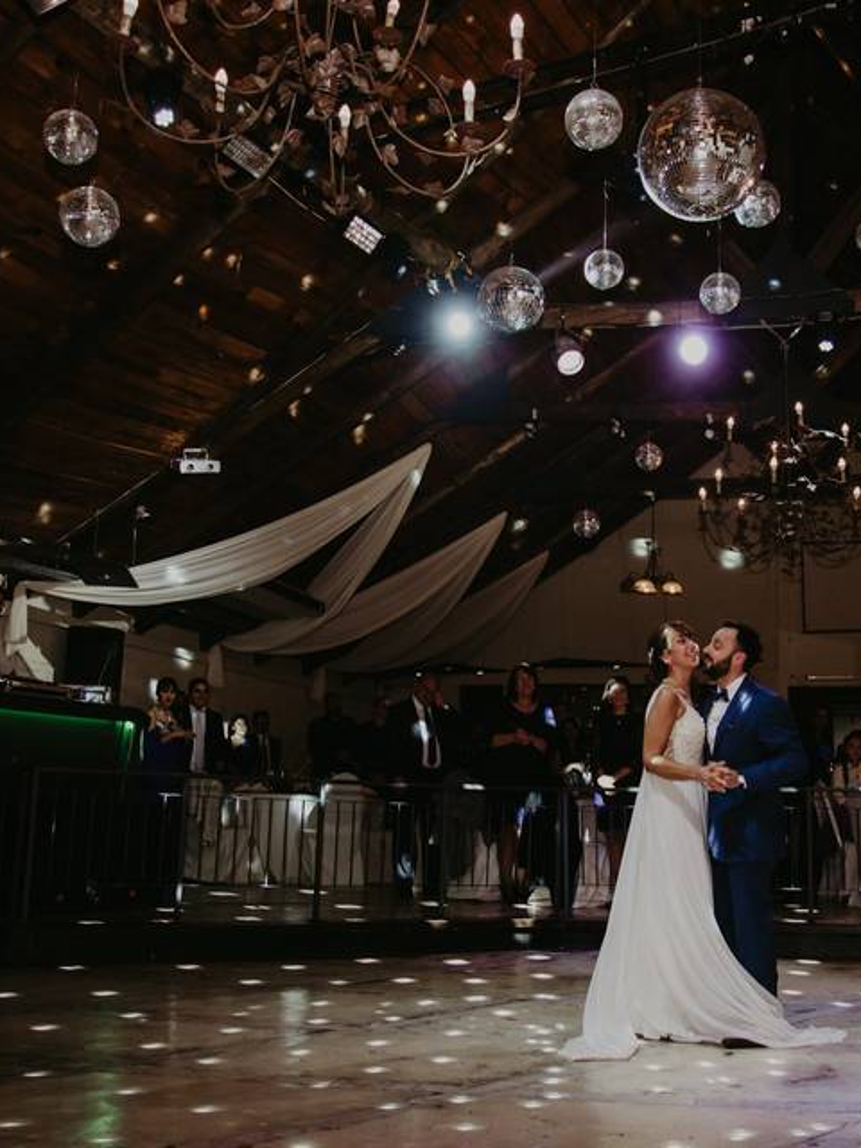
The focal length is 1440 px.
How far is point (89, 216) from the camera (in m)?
5.598
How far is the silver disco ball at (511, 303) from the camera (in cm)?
643.4
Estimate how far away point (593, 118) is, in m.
5.242
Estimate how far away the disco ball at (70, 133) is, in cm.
509.4
